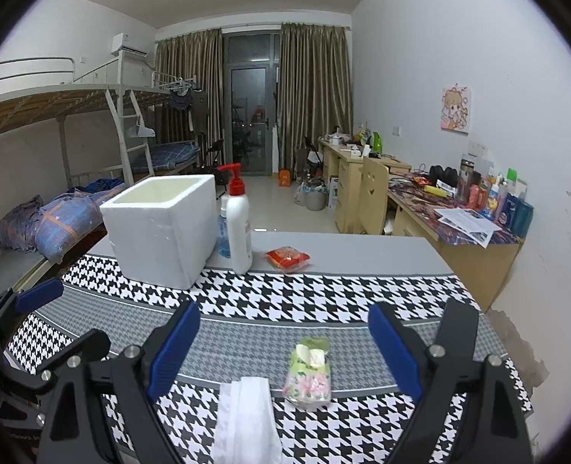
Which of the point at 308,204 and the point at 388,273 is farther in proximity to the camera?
the point at 308,204

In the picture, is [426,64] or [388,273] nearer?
[388,273]

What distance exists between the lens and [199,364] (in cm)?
25.3

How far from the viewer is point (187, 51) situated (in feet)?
9.21

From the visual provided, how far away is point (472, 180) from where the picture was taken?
851 mm

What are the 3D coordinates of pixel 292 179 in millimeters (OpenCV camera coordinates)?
(116, -843, 3674)

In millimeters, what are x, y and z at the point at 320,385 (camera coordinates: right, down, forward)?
(39, 169, 216)

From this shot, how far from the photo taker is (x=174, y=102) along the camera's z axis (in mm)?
2389

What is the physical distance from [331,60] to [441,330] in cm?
398.6

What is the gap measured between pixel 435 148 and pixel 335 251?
1.42 m

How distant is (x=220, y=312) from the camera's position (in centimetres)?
34.1

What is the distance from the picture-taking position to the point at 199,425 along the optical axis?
6.98 inches

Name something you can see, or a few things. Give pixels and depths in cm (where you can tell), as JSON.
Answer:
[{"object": "folded white towel", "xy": [247, 423], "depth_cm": 17.5}, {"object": "small blue spray bottle", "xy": [224, 232]}, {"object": "small green floral tissue pack", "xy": [309, 372], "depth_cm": 22.6}, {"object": "red snack packet", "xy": [288, 259], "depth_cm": 43.6}, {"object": "open white foam box", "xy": [161, 226], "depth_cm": 31.9}]

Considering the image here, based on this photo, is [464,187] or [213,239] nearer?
[213,239]

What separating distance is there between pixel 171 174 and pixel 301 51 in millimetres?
2757

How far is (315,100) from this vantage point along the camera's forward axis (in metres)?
3.28

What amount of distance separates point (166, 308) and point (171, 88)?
2942 mm

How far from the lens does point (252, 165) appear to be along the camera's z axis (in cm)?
398.8
